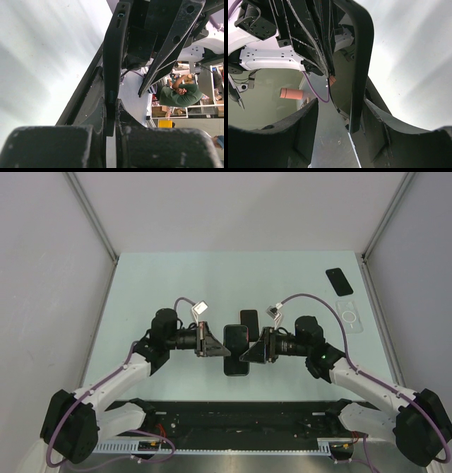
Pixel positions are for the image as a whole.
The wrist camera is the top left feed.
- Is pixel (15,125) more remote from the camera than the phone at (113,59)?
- Yes
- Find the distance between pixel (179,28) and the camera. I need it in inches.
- 6.1 inches
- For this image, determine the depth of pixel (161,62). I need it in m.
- 0.166 meters
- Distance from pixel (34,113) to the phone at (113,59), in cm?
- 24.1 centimeters
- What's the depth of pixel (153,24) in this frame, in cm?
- 18.0 centimeters
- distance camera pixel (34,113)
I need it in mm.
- 268 millimeters
